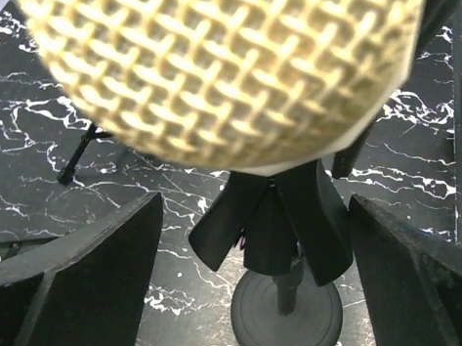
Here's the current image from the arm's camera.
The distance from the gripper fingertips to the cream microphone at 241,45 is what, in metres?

0.097

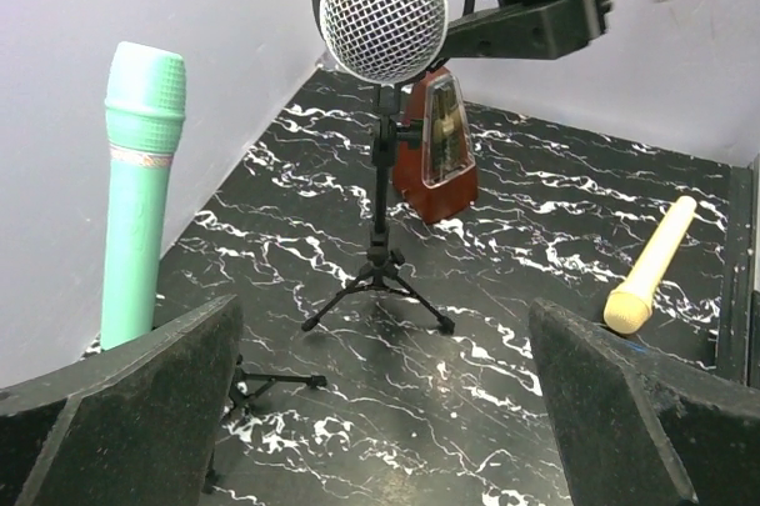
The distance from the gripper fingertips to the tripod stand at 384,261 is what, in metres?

0.386

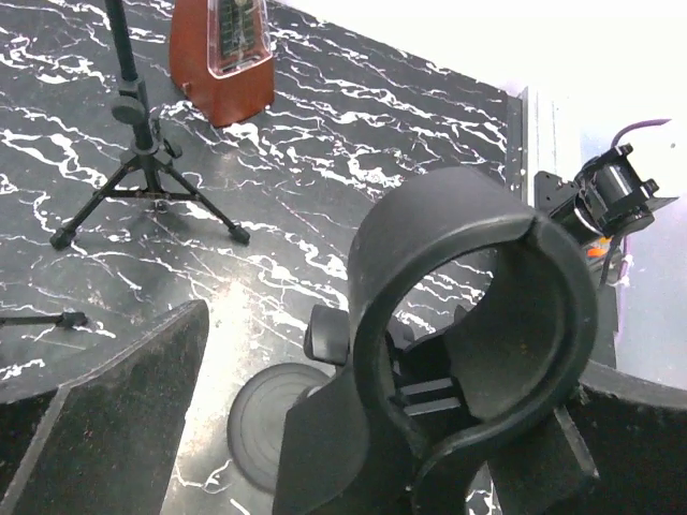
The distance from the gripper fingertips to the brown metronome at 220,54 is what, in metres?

0.393

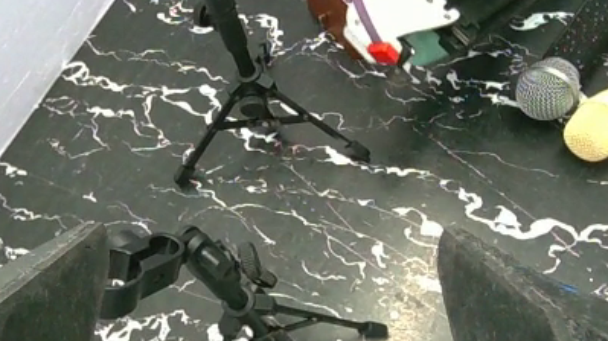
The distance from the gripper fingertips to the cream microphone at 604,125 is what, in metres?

0.417

